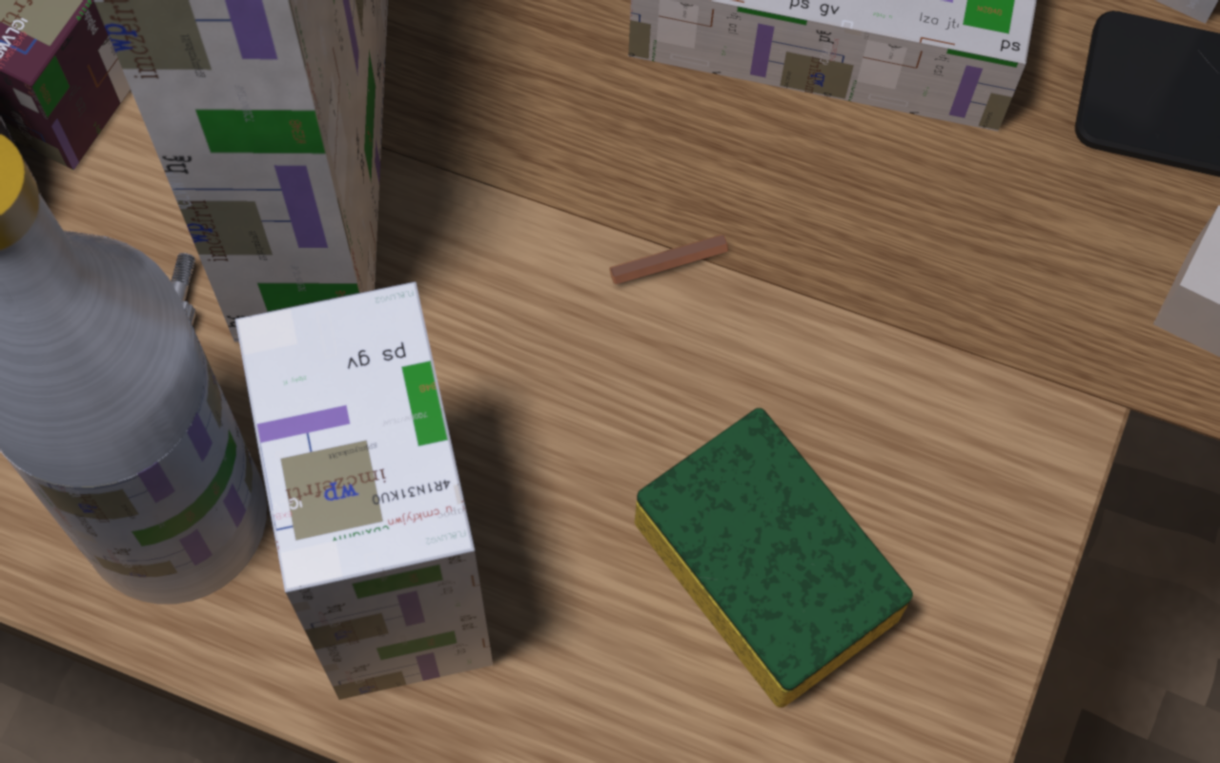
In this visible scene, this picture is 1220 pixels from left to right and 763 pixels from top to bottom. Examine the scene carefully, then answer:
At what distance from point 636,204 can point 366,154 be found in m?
0.124

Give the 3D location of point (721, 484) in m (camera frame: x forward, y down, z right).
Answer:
(0.798, 0.041, 0.044)

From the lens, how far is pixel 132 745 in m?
1.635

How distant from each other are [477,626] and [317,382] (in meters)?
0.123

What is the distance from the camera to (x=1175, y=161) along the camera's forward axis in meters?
0.885

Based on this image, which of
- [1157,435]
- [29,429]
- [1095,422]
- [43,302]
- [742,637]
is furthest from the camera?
[1157,435]

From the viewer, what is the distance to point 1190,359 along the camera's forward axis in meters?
0.859

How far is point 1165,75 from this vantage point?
0.899 meters

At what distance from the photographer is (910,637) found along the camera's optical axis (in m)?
0.815

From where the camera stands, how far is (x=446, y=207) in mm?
881

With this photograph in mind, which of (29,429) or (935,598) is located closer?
(29,429)

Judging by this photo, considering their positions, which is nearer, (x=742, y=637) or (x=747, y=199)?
(x=742, y=637)

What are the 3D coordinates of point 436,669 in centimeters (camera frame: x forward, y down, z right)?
(79.2, 11.2, -6.8)

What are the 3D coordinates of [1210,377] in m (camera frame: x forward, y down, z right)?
(0.856, -0.002, 0.253)

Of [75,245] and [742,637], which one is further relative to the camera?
[742,637]

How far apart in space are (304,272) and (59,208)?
0.153 m

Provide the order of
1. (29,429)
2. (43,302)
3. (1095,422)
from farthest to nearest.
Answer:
(1095,422) → (29,429) → (43,302)

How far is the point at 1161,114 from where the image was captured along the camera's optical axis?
892 millimetres

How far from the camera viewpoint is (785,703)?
79.6 cm

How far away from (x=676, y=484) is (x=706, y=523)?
19 mm

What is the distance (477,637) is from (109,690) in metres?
0.970

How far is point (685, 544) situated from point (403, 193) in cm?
21.0

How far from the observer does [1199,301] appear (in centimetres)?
82.9
